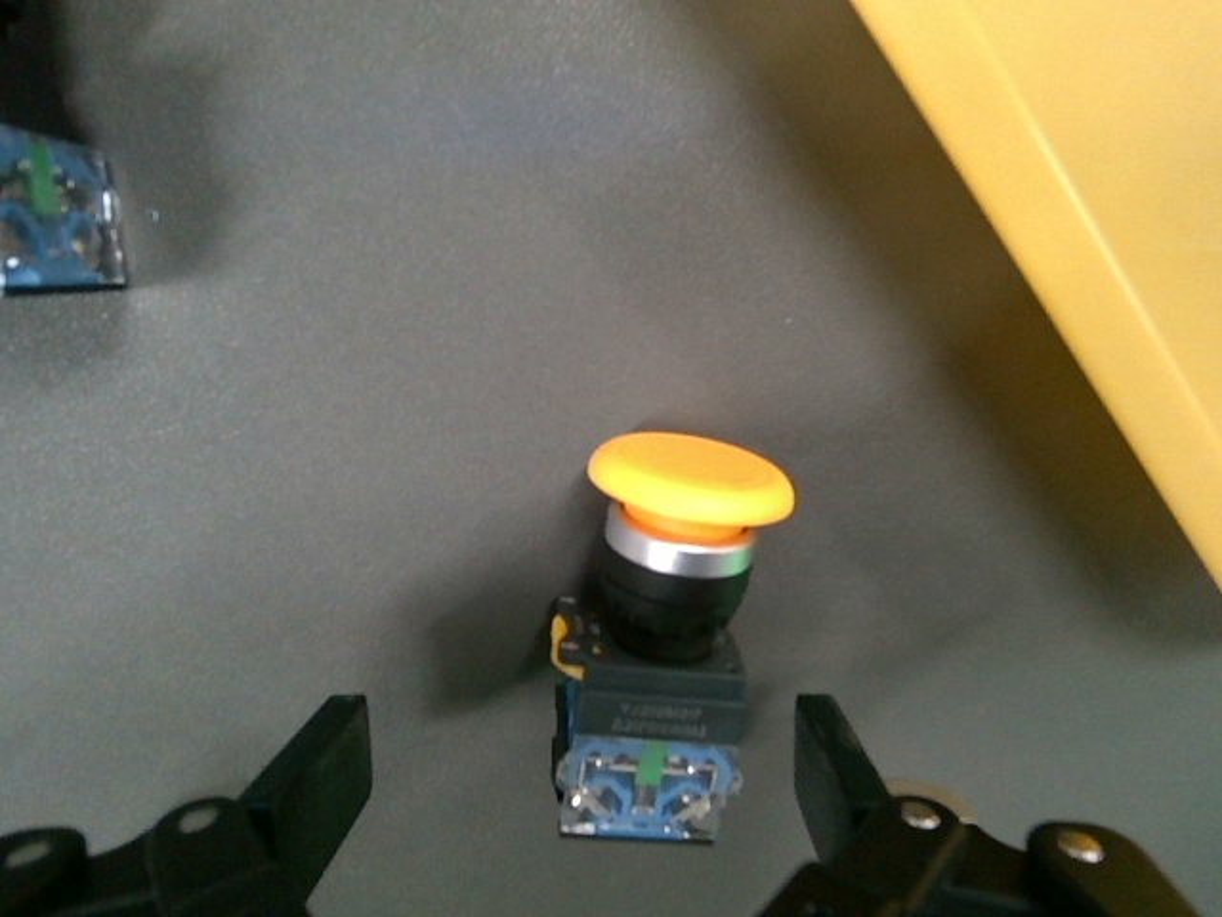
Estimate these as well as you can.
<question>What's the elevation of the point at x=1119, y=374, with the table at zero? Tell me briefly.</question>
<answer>Relative to the table, the height of the point at x=1119, y=374 is 3.1 cm.</answer>
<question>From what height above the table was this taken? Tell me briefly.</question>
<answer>The camera is 15.1 cm above the table.</answer>
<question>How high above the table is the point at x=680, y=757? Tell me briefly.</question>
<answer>Relative to the table, the height of the point at x=680, y=757 is 2.6 cm.</answer>
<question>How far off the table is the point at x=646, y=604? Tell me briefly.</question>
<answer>The point at x=646, y=604 is 2.7 cm above the table.</answer>
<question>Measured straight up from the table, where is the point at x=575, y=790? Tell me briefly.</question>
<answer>Measured up from the table, the point at x=575, y=790 is at 2.4 cm.</answer>
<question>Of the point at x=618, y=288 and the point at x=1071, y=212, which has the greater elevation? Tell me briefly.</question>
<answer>The one that's higher is the point at x=1071, y=212.</answer>
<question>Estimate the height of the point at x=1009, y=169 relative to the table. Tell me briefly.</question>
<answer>The point at x=1009, y=169 is 3.1 cm above the table.</answer>
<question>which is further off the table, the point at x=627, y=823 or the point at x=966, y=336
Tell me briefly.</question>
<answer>Of the point at x=627, y=823 and the point at x=966, y=336, the point at x=627, y=823 is higher.</answer>
